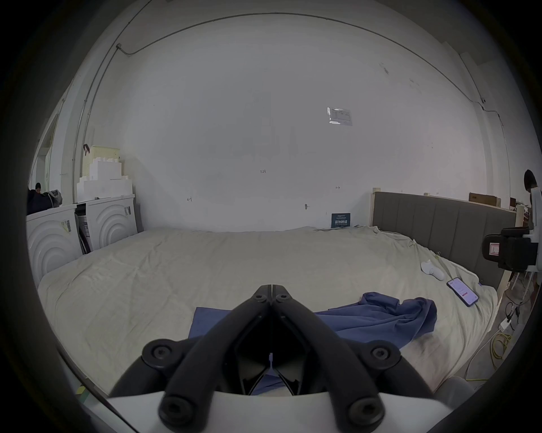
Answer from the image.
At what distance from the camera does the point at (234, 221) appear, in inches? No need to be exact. About 50 inches.
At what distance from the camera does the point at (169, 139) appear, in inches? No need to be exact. About 46 inches.
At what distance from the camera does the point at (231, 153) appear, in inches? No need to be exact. About 47 inches.
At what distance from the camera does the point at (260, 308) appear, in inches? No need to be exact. About 3 inches.
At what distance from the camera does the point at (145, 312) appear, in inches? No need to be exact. About 12 inches.
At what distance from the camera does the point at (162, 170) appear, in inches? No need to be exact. About 48 inches.
